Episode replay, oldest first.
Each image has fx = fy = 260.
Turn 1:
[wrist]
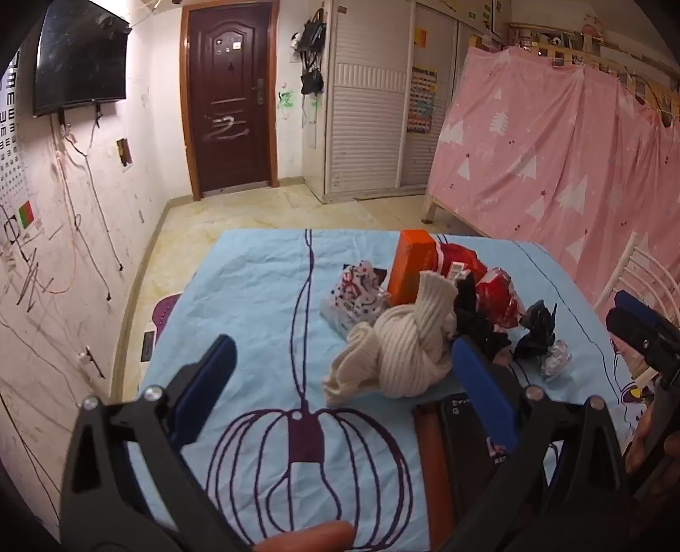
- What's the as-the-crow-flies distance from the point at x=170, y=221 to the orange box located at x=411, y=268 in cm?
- around 239.6 cm
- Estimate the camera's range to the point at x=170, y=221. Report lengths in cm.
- around 195.1 cm
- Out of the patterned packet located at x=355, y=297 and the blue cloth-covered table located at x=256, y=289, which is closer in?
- the patterned packet
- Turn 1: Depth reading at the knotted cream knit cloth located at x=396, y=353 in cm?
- around 16.7 cm
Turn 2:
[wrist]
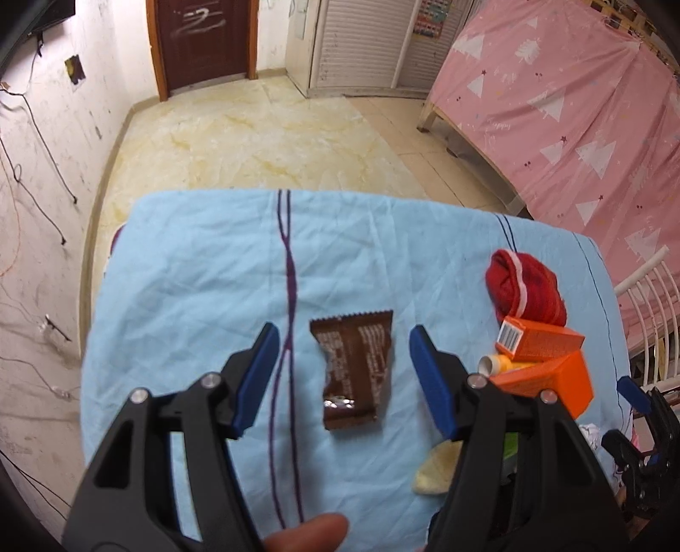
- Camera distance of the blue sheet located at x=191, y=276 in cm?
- around 14.8 cm
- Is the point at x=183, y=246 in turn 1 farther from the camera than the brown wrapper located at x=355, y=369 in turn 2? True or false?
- true
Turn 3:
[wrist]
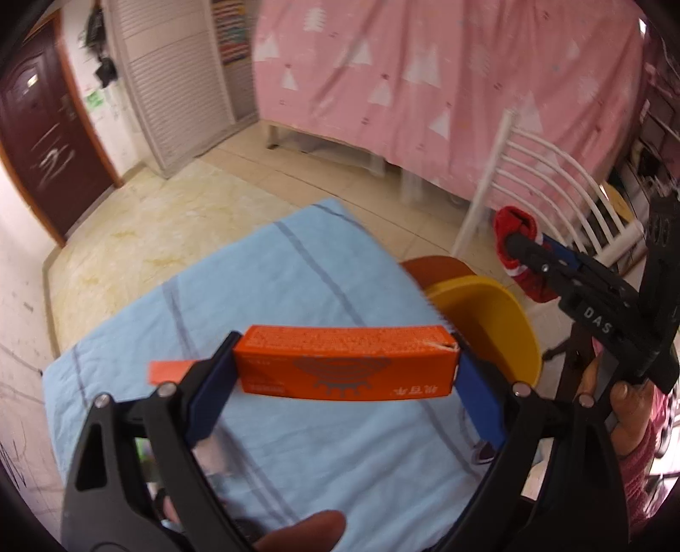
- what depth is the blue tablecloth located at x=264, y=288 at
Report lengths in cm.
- around 27.2 cm
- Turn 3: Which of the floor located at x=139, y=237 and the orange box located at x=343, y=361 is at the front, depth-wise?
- the orange box
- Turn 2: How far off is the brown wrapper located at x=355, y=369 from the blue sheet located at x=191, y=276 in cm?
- around 11.6 cm
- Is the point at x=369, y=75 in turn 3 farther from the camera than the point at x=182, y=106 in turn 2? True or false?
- false
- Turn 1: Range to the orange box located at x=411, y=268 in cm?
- around 22.4 cm
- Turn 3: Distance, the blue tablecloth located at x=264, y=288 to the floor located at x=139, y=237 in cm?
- around 165.4 cm
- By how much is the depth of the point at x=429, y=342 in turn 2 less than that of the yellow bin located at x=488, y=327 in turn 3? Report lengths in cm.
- 34.9 cm
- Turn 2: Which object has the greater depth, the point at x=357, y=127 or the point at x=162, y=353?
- the point at x=357, y=127
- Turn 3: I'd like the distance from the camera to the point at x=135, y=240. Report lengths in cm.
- around 131.6 cm
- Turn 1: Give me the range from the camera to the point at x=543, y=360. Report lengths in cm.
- around 19.0 cm
